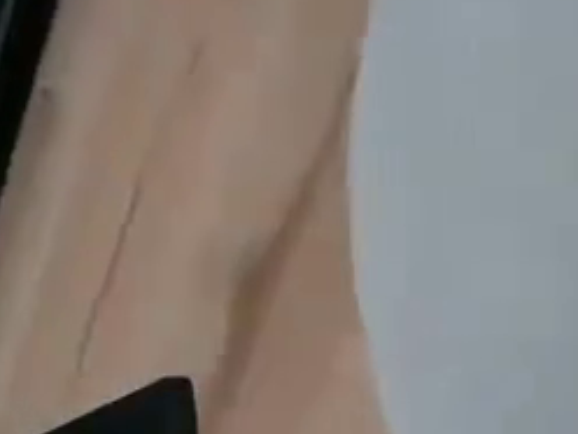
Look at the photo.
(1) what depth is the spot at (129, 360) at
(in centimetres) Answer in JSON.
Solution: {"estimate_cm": 36.2}
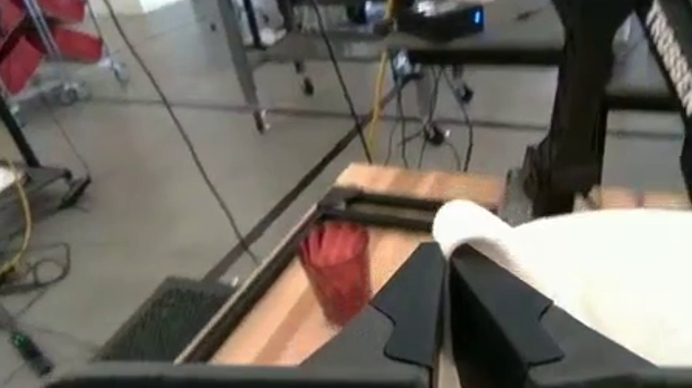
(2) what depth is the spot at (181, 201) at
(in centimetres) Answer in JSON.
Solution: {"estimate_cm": 272.5}
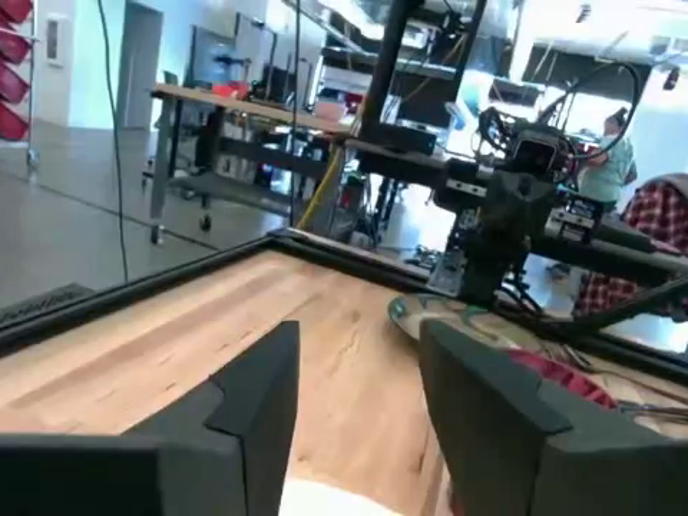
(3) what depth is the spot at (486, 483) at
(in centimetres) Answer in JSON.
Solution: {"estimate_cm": 7.5}
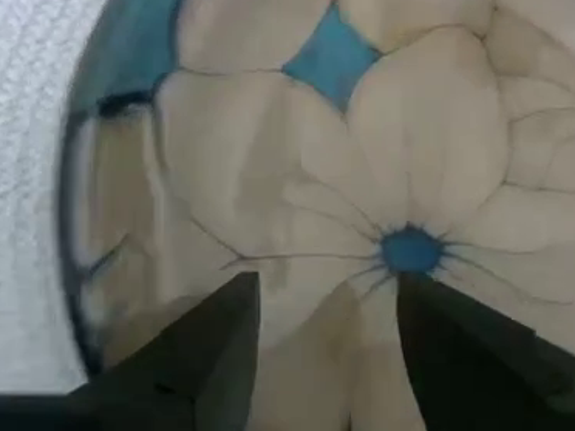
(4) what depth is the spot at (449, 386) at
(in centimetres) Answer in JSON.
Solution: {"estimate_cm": 8.2}
